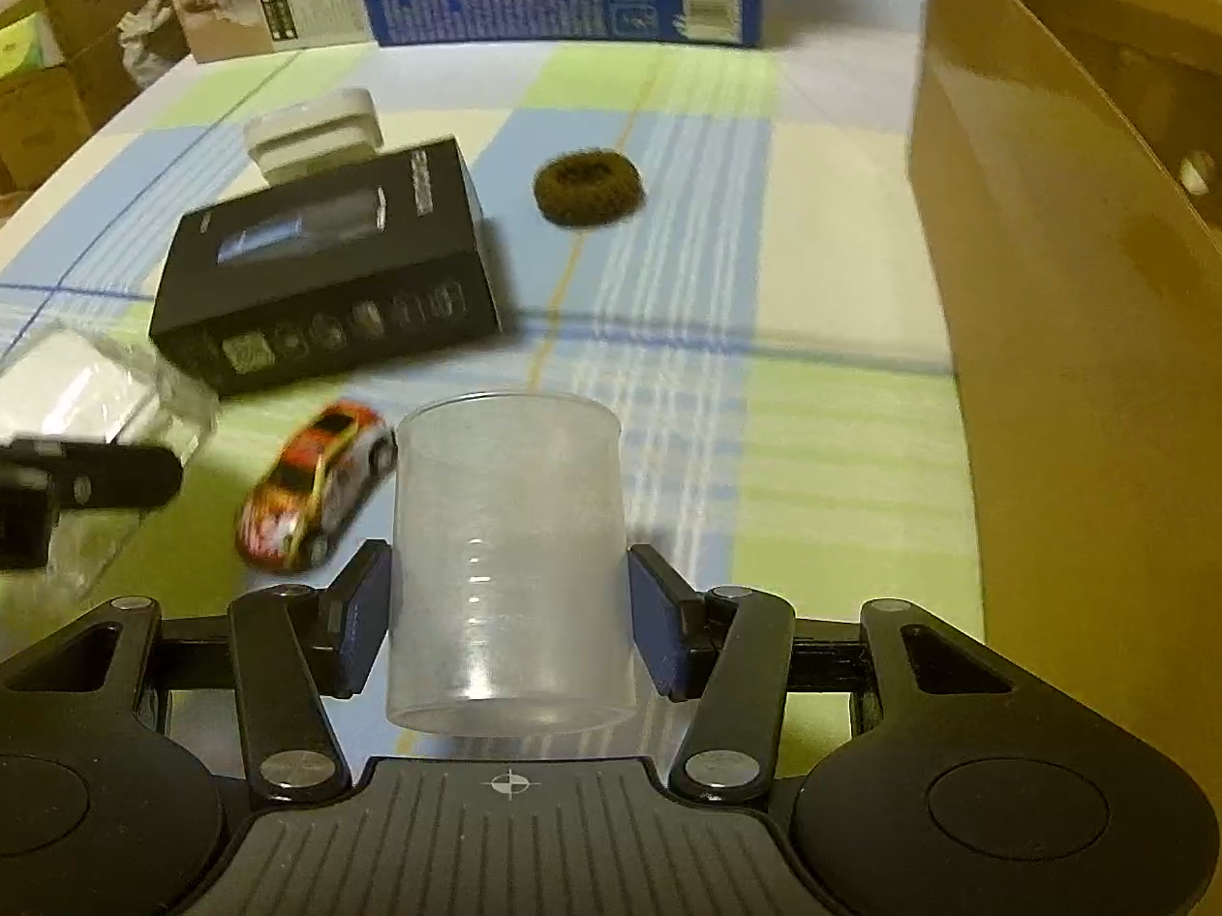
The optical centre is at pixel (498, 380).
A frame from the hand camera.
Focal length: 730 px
Prompt: How is the slippery translucent plastic cup positioned relative to the camera? Give its x, y, z in centimetres, where the axes are x right, y down, z forward.
Response: [0.0, 3.2, 12.6]

Prompt: x, y, z in centimetres of the toy car relative to the camera (x right, y down, z forward)?
Response: [-5.9, 2.9, 21.5]

